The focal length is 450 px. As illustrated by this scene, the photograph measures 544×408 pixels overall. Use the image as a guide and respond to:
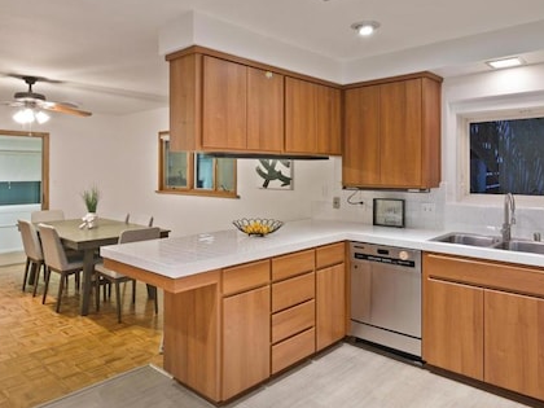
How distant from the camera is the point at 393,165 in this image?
3486mm

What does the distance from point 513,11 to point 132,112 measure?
576cm

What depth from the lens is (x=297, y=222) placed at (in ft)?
13.4

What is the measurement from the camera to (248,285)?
8.70 feet

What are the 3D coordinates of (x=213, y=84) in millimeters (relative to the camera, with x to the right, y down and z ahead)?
(-364, -740, 2847)

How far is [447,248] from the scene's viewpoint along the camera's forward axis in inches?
110

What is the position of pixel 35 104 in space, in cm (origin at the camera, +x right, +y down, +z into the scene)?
(-238, -100, 467)

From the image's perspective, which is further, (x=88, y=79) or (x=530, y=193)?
(x=88, y=79)

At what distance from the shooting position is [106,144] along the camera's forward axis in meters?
7.56

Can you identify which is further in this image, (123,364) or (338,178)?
(338,178)

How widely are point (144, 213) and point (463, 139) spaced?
5050 mm

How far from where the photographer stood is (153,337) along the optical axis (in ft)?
12.2

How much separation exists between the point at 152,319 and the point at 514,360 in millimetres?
3061

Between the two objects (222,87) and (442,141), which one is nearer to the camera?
(222,87)

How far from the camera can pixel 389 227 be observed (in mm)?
3678

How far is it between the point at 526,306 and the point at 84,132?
678 centimetres

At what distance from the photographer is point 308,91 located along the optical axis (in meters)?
3.56

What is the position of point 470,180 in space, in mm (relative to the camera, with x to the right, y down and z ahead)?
(1614, -186, 3561)

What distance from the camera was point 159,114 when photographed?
6.76 metres

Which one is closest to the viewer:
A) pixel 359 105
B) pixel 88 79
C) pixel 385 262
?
pixel 385 262

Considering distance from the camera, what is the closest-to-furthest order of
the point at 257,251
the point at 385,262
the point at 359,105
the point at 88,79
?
the point at 257,251
the point at 385,262
the point at 359,105
the point at 88,79

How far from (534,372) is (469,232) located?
1.18 metres

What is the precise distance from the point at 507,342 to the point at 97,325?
3.31 meters
